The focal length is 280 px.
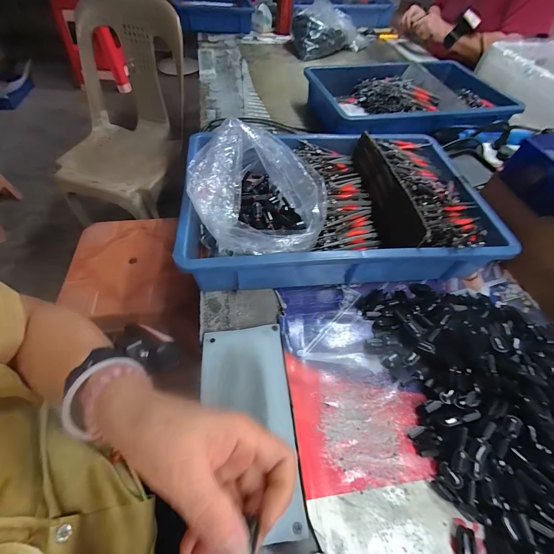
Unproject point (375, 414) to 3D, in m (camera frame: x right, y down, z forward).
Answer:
(0.107, 0.150, 0.306)

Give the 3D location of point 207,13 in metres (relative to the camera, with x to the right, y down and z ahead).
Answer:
(-0.268, -1.025, 1.091)

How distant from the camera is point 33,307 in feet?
0.962

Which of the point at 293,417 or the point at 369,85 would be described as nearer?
the point at 293,417

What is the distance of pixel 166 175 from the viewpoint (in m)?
0.930

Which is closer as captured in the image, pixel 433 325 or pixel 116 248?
pixel 433 325

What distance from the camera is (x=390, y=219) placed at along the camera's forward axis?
1.365 feet

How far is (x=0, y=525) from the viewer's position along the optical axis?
185 mm

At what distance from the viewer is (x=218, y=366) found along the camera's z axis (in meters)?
0.319

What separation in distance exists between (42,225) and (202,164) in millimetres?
1496

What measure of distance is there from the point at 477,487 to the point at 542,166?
0.380 m

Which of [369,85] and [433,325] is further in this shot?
[369,85]

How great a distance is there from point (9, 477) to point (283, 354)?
9.69 inches

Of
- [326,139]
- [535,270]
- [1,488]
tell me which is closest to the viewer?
[1,488]

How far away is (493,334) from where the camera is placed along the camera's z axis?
1.069ft

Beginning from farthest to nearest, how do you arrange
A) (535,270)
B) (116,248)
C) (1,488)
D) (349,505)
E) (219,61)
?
1. (219,61)
2. (116,248)
3. (535,270)
4. (349,505)
5. (1,488)

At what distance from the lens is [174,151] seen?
101.8 centimetres

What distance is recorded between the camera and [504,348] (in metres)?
0.314

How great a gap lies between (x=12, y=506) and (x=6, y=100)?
109.87 inches

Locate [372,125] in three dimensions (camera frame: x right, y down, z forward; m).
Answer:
(0.193, -0.307, 0.567)

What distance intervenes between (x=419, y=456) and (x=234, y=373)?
0.209 m

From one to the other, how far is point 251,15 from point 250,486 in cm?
140.9

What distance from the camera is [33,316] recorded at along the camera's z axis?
11.47 inches
